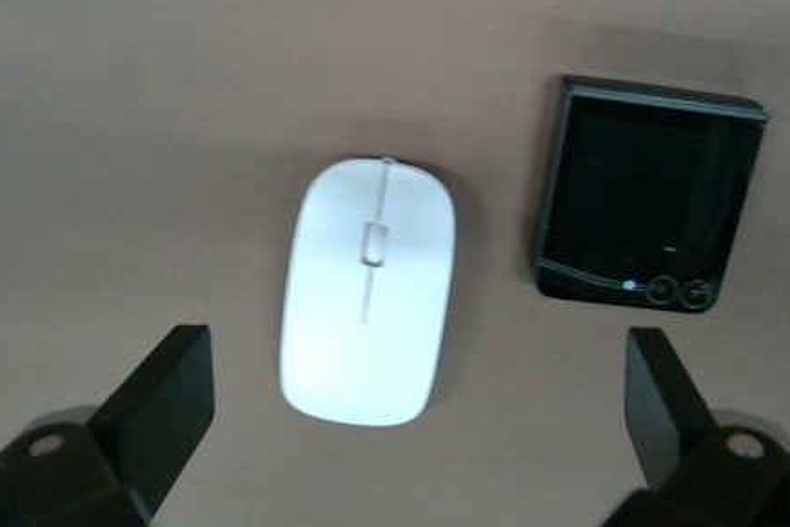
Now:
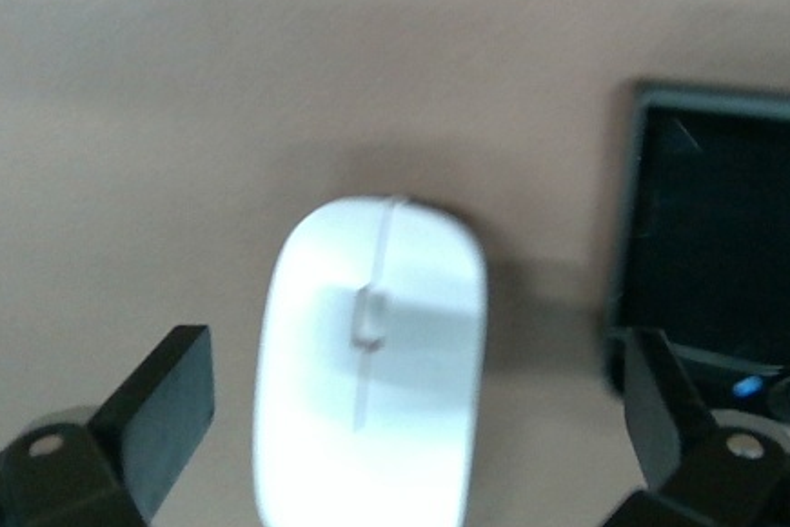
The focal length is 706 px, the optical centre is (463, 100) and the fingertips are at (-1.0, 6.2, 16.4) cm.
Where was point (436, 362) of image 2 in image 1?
[421, 276]
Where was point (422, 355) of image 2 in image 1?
[411, 271]
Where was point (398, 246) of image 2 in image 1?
[394, 193]
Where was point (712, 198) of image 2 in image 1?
[612, 160]
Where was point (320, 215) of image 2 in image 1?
[335, 170]
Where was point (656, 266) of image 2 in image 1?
[572, 207]
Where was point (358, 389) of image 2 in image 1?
[364, 294]
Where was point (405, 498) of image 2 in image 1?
[394, 371]
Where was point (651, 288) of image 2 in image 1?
[567, 224]
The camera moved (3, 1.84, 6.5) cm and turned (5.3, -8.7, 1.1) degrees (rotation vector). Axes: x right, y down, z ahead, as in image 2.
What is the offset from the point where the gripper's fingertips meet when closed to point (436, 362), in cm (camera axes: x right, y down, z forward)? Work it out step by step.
Match in image 1: (421, 276)
Lens distortion: small
Corrected for the turn = (421, 276) rotated by (-5.3, 8.7, -1.1) degrees = (533, 348)
Shift in x = 533 - 436 = 97 px
Pixels from centre = 533 - 463 = 70 px
Depth = (focal length · move right - pixels from centre · move ahead) / shift = (706 · 3 - 70 · 6.5) / 97 = (2118 - 455) / 97 = 1663 / 97 = 17.1 cm
Right of the camera = (x - centre x) · depth / focal length = (436 - 463) · 17.1 / 706 = -0.7 cm
Down from the camera = (y - centre y) · depth / focal length = (362 - 100) · 17.1 / 706 = 6.3 cm
Offset = (right, down, depth) - fingertips = (-0.7, 6.3, 17.1) - (-1.0, 6.2, 16.4) = (0.3, 0.1, 0.7) cm
Is that point where the fingertips would close? maybe
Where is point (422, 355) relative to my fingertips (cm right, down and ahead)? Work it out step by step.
Match in image 1: (411, 271)
Lens distortion: small
Corrected for the turn = (411, 271) rotated by (-5.3, 8.7, -1.1) degrees = (523, 342)
Shift in x = 523 - 422 = 101 px
Pixels from centre = 523 - 463 = 60 px
Depth = (focal length · move right - pixels from centre · move ahead) / shift = (706 · 3 - 60 · 6.5) / 101 = (2118 - 390) / 101 = 1728 / 101 = 17.1 cm
Right of the camera = (x - centre x) · depth / focal length = (422 - 463) · 17.1 / 706 = -1.0 cm
Down from the camera = (y - centre y) · depth / focal length = (355 - 100) · 17.1 / 706 = 6.2 cm
Offset = (right, down, depth) - fingertips = (-1.0, 6.2, 17.1) - (-1.0, 6.2, 16.4) = (0.0, 0.0, 0.7) cm
Is that point where the fingertips would close? maybe
